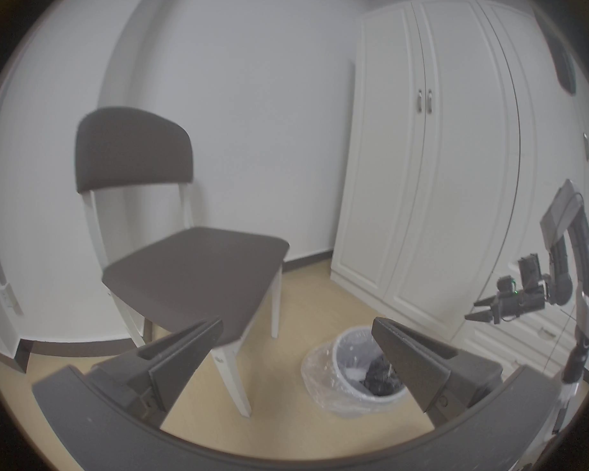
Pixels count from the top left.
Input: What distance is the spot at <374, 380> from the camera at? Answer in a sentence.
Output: It's roughly 11.6 inches from the lens.
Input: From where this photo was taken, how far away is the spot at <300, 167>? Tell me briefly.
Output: Depth: 36.5 inches.
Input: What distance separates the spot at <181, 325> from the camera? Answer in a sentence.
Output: I'd say 7.2 inches.
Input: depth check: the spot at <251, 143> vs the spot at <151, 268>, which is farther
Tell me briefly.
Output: Probably the spot at <251, 143>.
